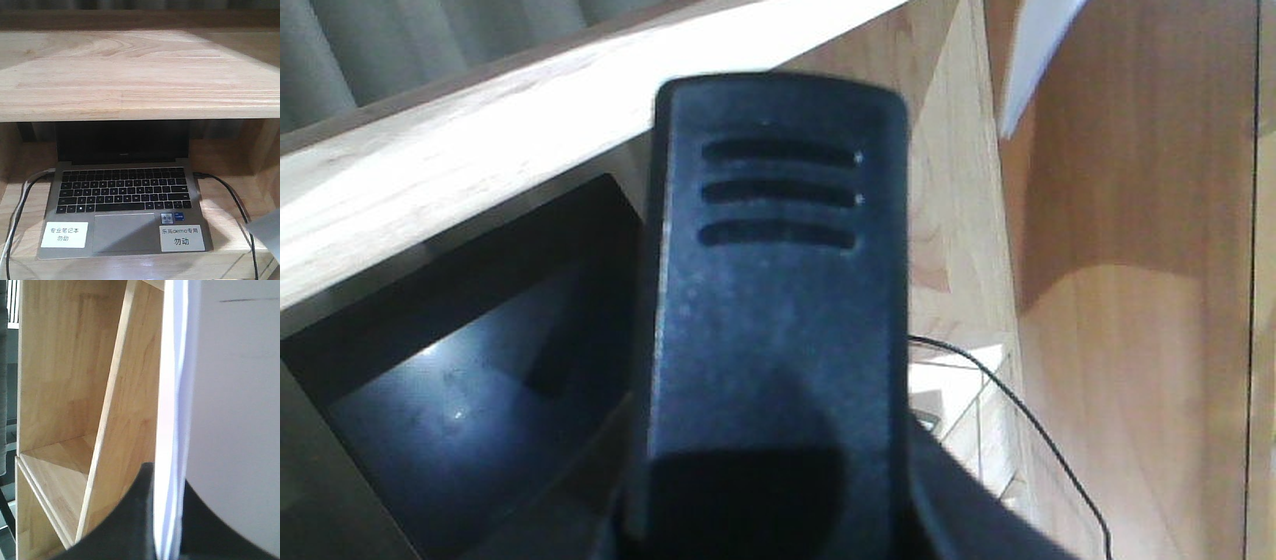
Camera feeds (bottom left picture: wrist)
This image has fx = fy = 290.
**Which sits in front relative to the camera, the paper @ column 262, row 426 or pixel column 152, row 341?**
The paper @ column 262, row 426.

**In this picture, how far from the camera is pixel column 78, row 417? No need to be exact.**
73 cm.

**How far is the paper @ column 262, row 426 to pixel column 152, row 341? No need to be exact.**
17 cm.

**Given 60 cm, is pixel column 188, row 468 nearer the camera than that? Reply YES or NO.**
YES.

